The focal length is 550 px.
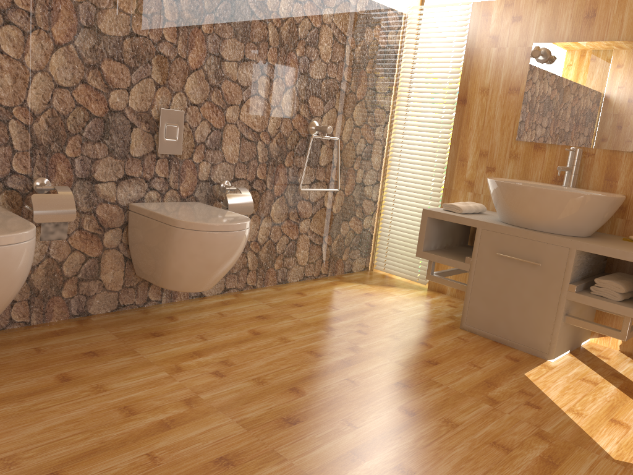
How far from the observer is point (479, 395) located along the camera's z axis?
6.85 ft

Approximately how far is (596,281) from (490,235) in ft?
1.66

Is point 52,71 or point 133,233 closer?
point 52,71

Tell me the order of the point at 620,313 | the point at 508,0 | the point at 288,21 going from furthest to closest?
the point at 508,0 → the point at 288,21 → the point at 620,313

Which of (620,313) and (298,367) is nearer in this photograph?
(298,367)

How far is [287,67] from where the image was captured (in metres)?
2.89

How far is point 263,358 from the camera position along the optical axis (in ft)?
7.21

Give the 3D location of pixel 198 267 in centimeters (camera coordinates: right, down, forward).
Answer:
(-48, 12, 223)

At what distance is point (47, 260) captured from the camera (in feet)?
7.28

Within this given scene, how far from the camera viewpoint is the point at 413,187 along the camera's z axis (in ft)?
11.7

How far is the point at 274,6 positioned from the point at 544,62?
1464mm

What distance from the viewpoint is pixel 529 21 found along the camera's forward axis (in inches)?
117

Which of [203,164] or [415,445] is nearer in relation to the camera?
[415,445]

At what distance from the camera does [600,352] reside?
8.90 ft

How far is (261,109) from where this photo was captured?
283 centimetres

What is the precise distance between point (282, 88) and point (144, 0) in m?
0.84

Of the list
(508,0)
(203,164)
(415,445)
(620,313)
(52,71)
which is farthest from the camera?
(508,0)

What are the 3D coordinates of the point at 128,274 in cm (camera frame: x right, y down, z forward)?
(-85, 17, 249)

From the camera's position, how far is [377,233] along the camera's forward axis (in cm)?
378

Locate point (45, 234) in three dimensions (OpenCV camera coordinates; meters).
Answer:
(-1.02, -0.01, 2.06)

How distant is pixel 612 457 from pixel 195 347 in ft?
5.05

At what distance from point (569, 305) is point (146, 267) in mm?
1915

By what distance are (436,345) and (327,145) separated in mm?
1343
